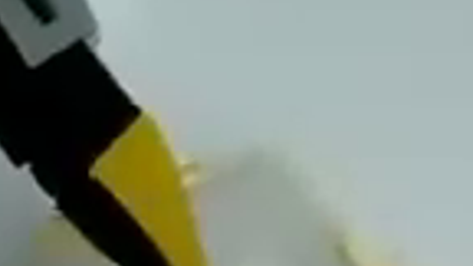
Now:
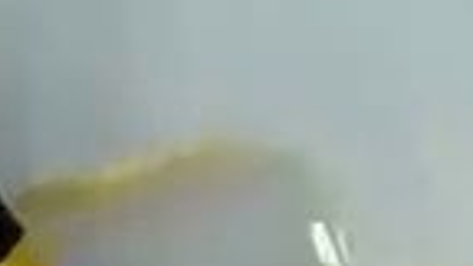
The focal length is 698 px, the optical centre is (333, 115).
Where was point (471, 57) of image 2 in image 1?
[382, 71]
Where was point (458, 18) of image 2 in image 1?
[361, 41]
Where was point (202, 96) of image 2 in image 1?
hidden
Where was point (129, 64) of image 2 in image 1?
hidden
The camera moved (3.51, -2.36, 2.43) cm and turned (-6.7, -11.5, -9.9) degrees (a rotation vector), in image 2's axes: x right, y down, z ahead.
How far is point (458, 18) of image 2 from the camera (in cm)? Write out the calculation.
Same point in image 1: (361, 41)
Lens distortion: small
With the camera's turn undone = (361, 41) rotated by (6.7, 11.5, 9.9) degrees = (526, -28)
Shift in x = 526 - 458 = 68 px
Pixels from centre = 526 - 333 = 193 px
Depth = (focal length · move right - pixels from centre · move ahead) / shift = (698 · 3.51 - 193 · 2.43) / 68 = (2449.98 - 468.99) / 68 = 1980.99 / 68 = 29.1 cm
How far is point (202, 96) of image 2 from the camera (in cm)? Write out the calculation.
Same point in image 1: hidden, so can't triangulate
Depth by eye ≈ 29.6 cm
